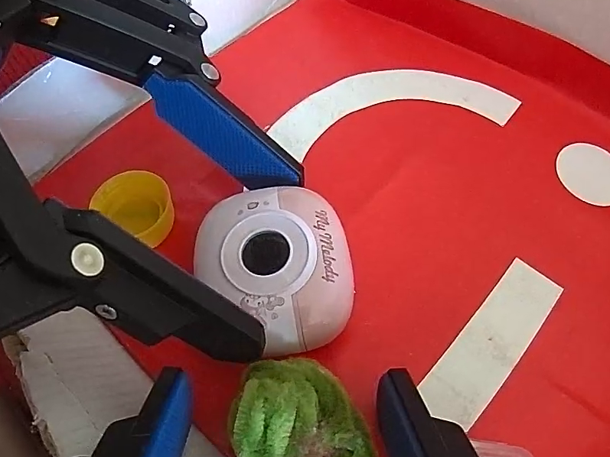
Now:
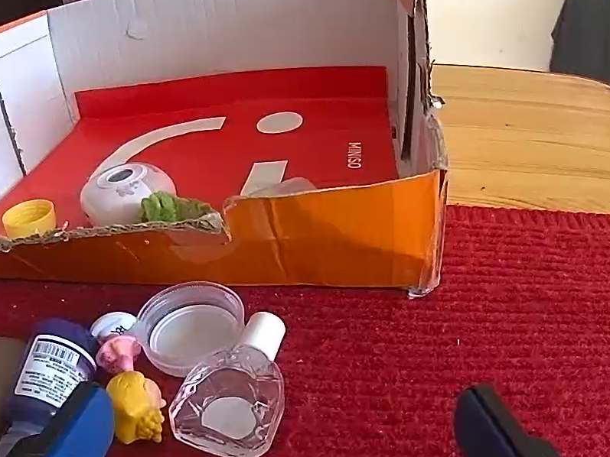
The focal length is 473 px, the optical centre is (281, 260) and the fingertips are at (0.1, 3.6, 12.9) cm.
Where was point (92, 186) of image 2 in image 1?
[215, 254]
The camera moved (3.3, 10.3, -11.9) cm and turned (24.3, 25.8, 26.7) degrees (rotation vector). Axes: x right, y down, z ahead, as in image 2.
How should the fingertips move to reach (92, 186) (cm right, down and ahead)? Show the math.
Match in image 1: (215, 254)
Lens distortion: large, but it mostly cancels out here
With the camera's turn undone = (215, 254) rotated by (-24.3, -25.8, -26.7) degrees = (10, 586)
Parallax in y = 586 - 186 = 400 px
Pixels from centre = 586 - 260 = 326 px
Depth = (focal length * move down - pixels from centre * move ahead) / parallax = (473 * 10.3 - 326 * (-11.9)) / 400 = (4871.9 - (-3879.4)) / 400 = 8751.3 / 400 = 21.9 cm
Right of the camera ≈ -9.3 cm
Down from the camera ≈ -3.6 cm
Offset = (right, down, depth) - fingertips = (-9.3, -3.6, 21.9) - (0.1, 3.6, 12.9) = (-9.4, -7.2, 9.0) cm
If I closed now, would that point be between the fingertips? no
